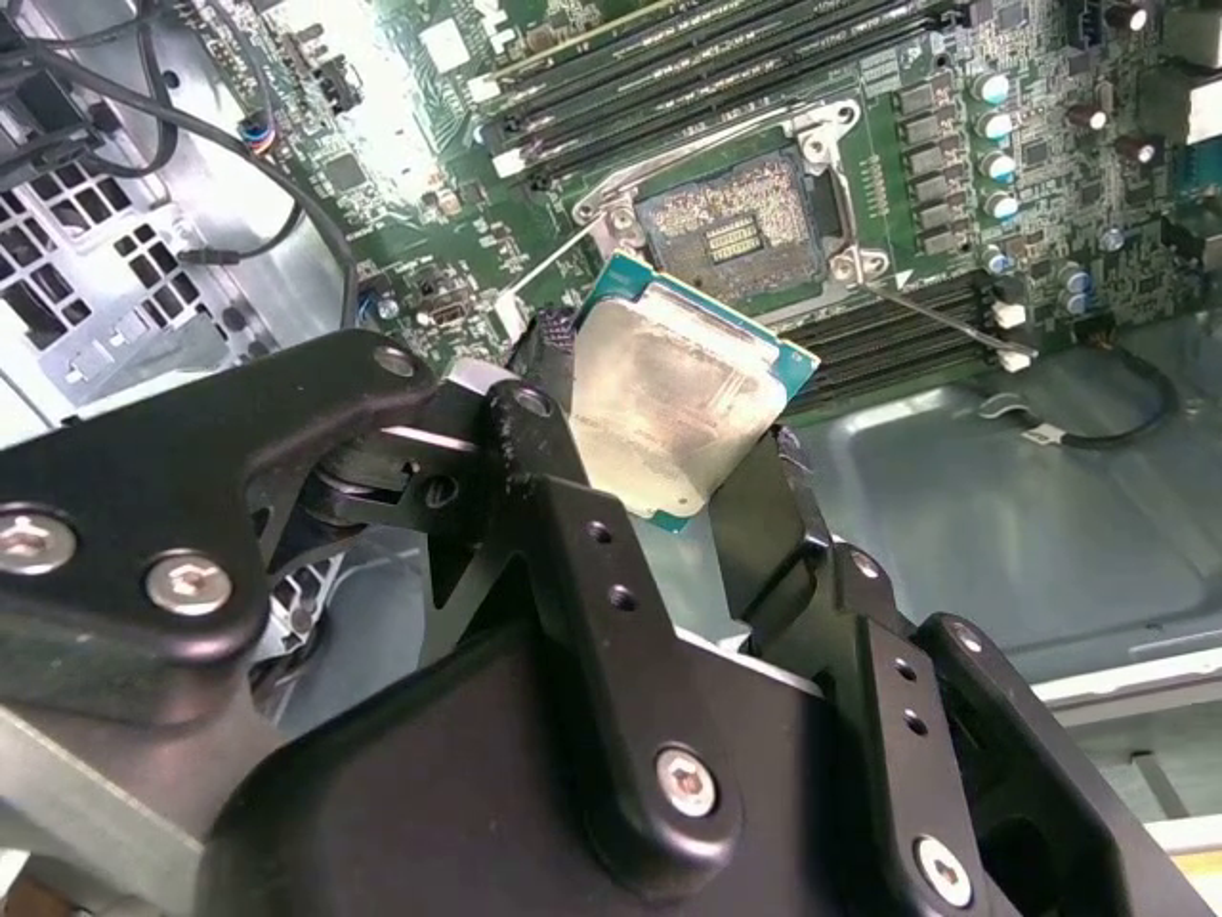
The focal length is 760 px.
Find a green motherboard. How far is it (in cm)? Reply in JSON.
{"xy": [795, 153], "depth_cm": 25.6}
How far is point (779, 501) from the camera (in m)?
0.14
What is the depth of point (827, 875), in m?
0.07
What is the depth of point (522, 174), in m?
0.26
